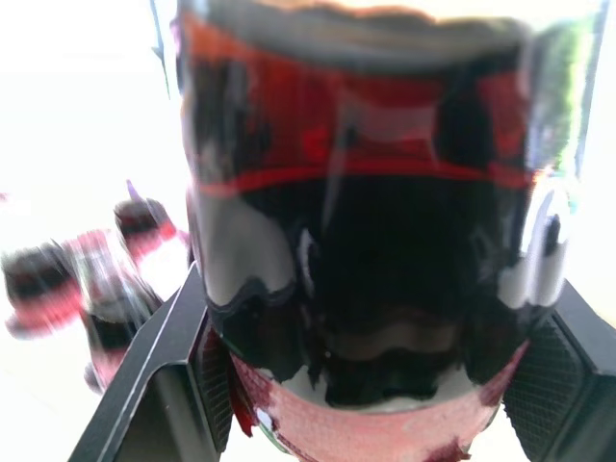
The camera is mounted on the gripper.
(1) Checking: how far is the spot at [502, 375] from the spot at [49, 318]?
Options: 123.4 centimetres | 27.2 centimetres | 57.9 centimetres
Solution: 27.2 centimetres
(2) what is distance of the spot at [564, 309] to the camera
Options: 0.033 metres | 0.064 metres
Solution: 0.064 metres
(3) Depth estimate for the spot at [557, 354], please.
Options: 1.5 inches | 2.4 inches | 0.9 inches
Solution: 2.4 inches
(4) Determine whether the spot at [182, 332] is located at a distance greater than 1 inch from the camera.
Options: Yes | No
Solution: Yes
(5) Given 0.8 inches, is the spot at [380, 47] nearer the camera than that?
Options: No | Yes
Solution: No
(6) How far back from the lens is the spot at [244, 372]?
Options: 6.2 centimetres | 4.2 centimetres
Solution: 6.2 centimetres
